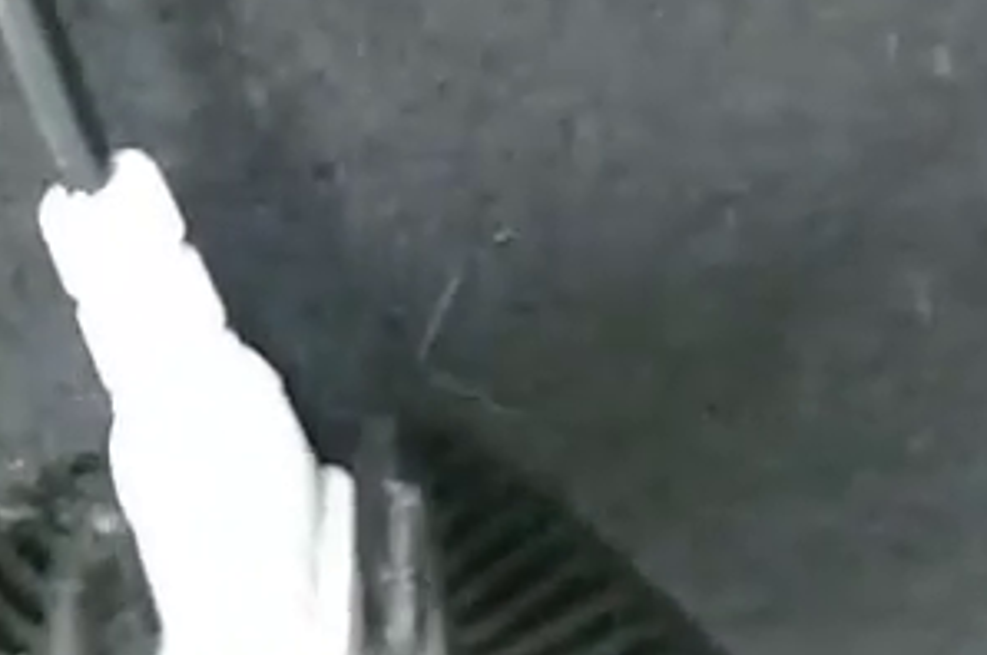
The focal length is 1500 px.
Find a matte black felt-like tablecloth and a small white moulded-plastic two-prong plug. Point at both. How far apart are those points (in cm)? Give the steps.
Matte black felt-like tablecloth: at (915, 1), depth ≈ 10.1 cm
Small white moulded-plastic two-prong plug: at (210, 511), depth ≈ 11.0 cm
Difference across the image ≈ 5.9 cm
Depth difference = 11.0 - 10.1 = 0.9 cm
Total distance = sqrt(difference across the image^2 + depth difference^2) = sqrt(5.9^2 + 0.9^2) = 6.0 cm
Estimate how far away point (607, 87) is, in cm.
10.5
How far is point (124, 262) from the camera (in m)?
0.105
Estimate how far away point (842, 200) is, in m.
0.108
